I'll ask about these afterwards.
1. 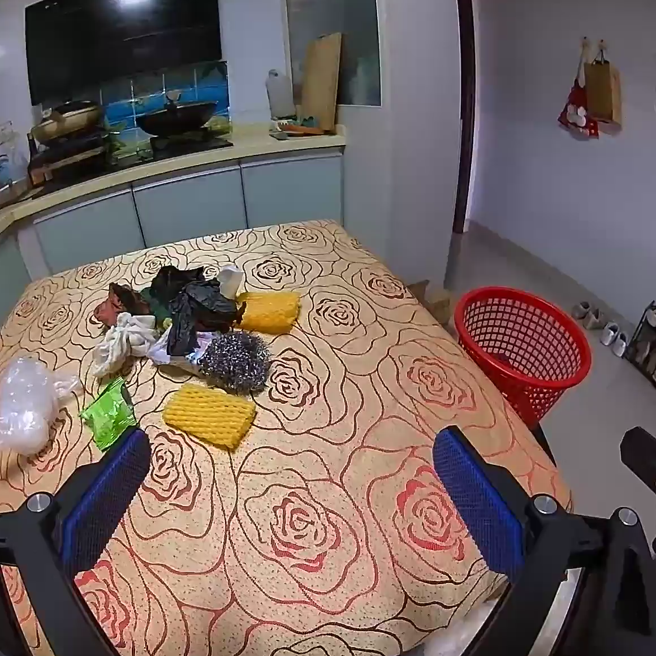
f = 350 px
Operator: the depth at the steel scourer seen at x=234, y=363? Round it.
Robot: ~32 cm.
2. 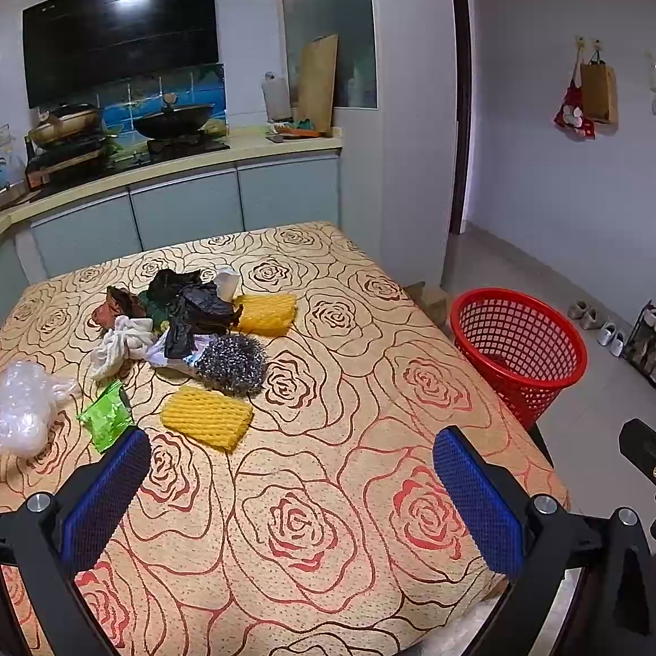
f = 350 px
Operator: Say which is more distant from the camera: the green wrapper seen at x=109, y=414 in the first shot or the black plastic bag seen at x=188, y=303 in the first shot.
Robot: The black plastic bag.
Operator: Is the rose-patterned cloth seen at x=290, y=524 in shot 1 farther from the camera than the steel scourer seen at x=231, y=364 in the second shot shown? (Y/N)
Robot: N.
